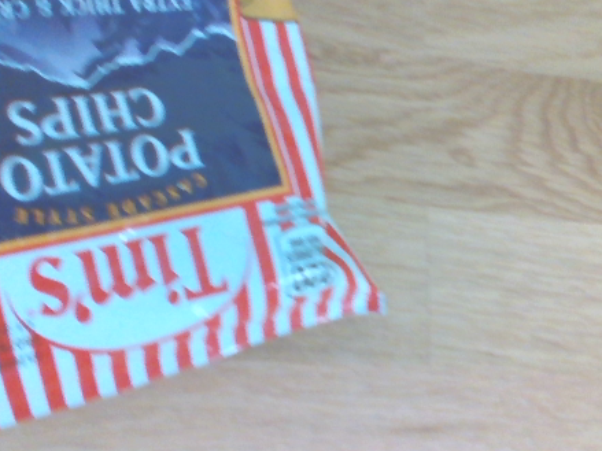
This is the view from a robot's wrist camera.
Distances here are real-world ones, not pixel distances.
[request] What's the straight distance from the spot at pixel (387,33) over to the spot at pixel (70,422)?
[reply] They're about 15.5 cm apart.
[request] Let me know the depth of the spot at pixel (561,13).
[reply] Approximately 29.4 cm.
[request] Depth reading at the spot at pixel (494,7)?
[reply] It's 28.6 cm away.
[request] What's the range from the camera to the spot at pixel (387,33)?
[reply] 27.4 cm from the camera.
